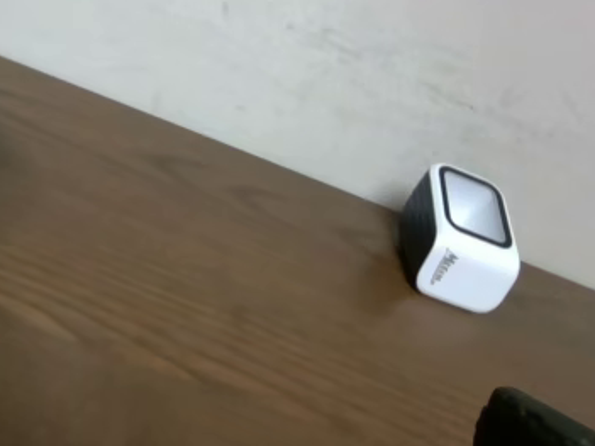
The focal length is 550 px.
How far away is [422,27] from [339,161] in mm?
160

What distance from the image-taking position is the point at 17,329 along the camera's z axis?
0.928 feet

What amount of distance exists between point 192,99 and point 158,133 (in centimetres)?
5.8

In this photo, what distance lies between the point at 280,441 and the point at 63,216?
215 millimetres

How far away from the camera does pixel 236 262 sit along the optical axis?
1.431ft

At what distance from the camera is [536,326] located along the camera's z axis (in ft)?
1.944

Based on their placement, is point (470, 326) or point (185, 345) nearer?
point (185, 345)

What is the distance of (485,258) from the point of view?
515mm

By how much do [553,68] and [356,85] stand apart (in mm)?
194

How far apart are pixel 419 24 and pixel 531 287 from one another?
0.321 meters

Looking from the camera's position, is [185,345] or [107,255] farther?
[107,255]

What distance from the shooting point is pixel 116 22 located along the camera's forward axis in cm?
53.9

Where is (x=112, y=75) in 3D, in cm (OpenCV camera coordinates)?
(-19.8, -15.8, 56.5)

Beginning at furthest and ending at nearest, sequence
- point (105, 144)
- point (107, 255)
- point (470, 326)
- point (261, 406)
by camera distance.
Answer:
point (470, 326) → point (105, 144) → point (107, 255) → point (261, 406)

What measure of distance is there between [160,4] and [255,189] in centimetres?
20.8

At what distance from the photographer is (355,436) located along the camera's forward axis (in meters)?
0.345

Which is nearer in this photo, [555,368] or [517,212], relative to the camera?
[555,368]

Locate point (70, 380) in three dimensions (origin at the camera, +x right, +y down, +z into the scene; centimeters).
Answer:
(-12.0, 8.4, 27.5)

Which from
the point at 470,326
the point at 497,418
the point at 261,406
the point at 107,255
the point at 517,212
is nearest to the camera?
the point at 497,418

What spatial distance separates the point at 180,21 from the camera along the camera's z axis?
1.787 ft

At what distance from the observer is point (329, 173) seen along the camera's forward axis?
643 millimetres

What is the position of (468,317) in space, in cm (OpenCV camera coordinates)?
(15.4, 8.8, 54.0)

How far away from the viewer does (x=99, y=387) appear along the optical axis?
281 millimetres
